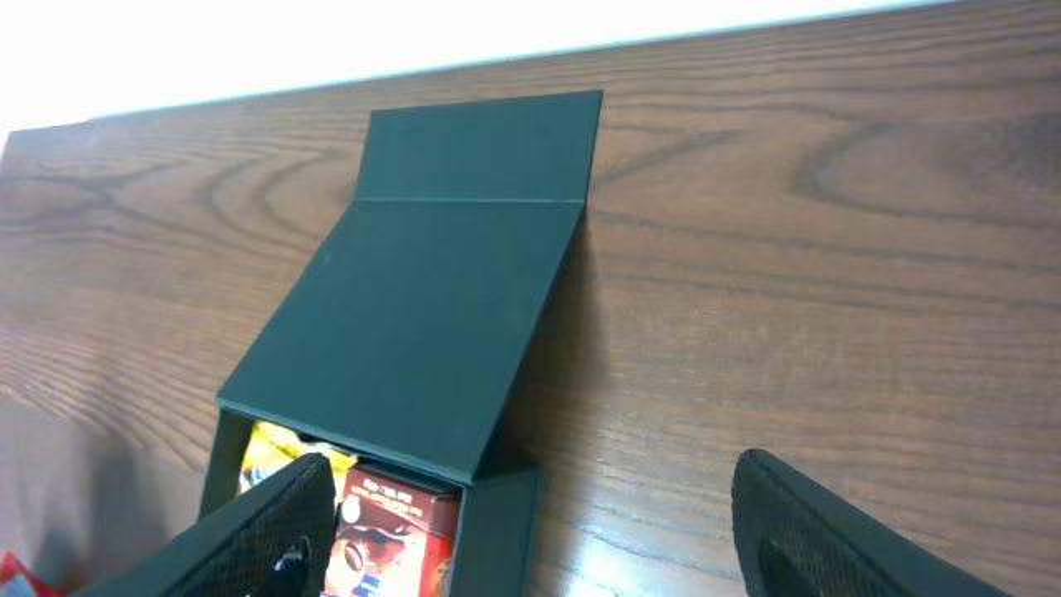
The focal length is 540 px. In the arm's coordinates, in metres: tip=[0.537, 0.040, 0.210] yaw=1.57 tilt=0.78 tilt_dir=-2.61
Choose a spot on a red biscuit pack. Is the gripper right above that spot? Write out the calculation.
Red biscuit pack: at (392, 549)
Spot straight below the gripper: (709, 444)
Offset right in the image ≈ -0.142 m
Offset up in the image ≈ -0.052 m
Image right, in the arm's axes = (cos(yaw), sin(yaw)) = (cos(1.57), sin(1.57)) = (0.001, 1.000)
Image up, in the arm's axes = (-sin(yaw), cos(yaw)) = (-1.000, 0.001)
Move = offset right · image right + offset up · image up = -0.142 · (0.001, 1.000) + (-0.052) · (-1.000, 0.001) = (0.052, -0.142) m
New position = tip + move = (0.537, 0.040) + (0.052, -0.142) = (0.589, -0.102) m
Length of the move = √(0.052² + (-0.142)²) = 0.151 m
Lined up (within 0.02 m)? 0.151 ≥ 0.02, so no
